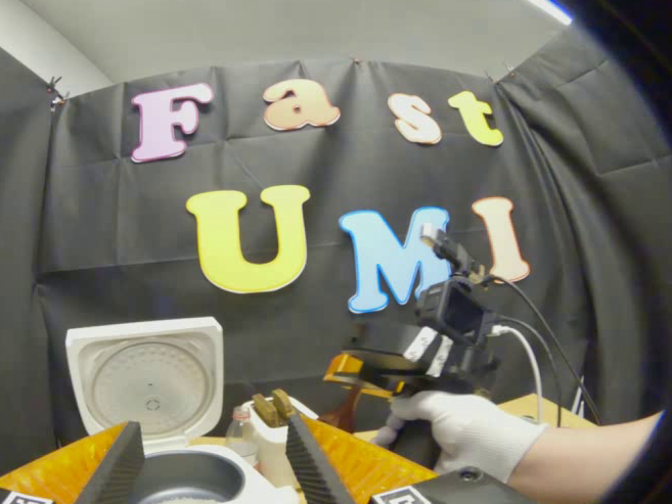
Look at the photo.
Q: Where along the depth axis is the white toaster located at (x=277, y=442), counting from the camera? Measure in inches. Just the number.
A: 20
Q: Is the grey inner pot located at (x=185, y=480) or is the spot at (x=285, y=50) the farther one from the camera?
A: spot at (x=285, y=50)
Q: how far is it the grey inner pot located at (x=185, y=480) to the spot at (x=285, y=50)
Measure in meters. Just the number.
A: 2.96
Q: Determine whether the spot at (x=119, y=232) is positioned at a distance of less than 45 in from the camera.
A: Yes.
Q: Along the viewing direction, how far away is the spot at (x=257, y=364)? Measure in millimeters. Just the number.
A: 868
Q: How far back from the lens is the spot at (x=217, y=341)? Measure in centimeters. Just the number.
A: 49
